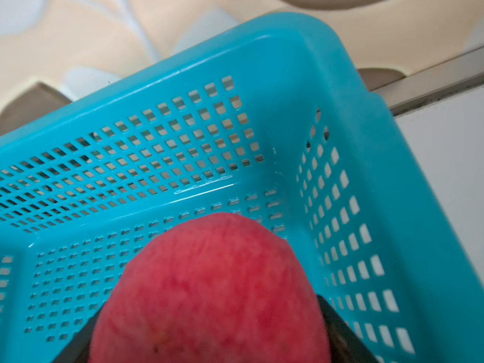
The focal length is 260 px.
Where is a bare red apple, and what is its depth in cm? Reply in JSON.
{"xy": [211, 321], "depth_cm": 6.4}
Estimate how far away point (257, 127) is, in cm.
17.2
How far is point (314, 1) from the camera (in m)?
0.15
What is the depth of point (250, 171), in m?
0.20
